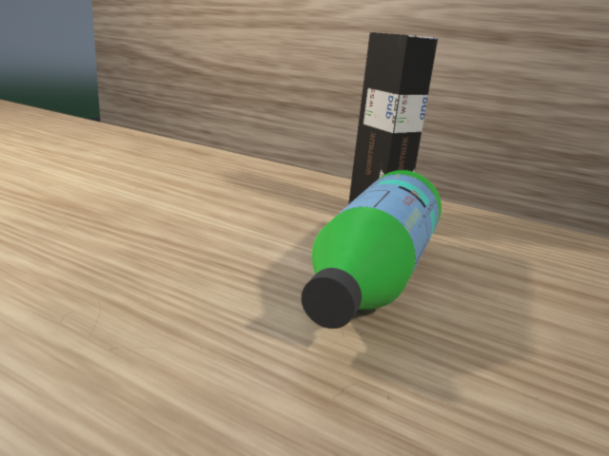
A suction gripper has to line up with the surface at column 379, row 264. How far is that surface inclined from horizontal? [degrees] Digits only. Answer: 58
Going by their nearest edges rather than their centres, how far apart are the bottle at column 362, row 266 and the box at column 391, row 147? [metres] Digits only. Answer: 0.020
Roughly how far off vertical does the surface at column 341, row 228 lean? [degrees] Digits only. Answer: 54
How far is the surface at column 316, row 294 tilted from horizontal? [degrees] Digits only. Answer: 90
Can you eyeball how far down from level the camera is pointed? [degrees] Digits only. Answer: 22
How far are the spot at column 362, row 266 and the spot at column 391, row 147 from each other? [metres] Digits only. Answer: 0.183
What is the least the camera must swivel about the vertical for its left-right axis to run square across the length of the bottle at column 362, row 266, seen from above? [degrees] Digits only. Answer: 21
